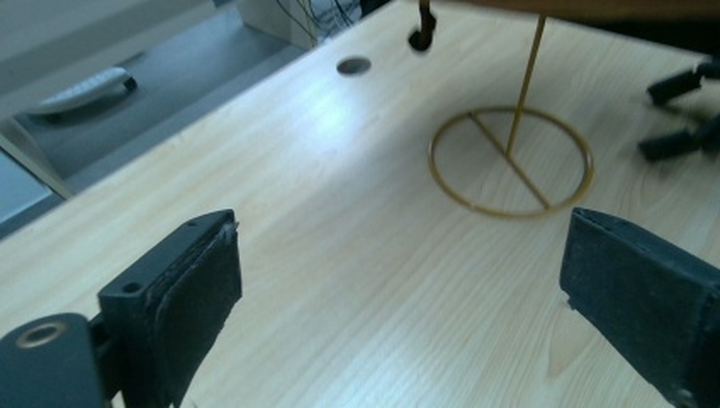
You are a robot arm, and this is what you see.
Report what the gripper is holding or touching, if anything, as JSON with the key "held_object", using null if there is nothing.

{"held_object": null}

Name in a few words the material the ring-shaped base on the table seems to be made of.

Gold-coloured metal

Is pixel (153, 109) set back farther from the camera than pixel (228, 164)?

Yes

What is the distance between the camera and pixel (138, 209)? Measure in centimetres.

39.3 cm

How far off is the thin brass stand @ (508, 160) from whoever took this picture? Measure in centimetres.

37.4 cm

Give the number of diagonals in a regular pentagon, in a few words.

Five diagonals

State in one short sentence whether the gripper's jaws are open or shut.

The gripper's jaws are open.

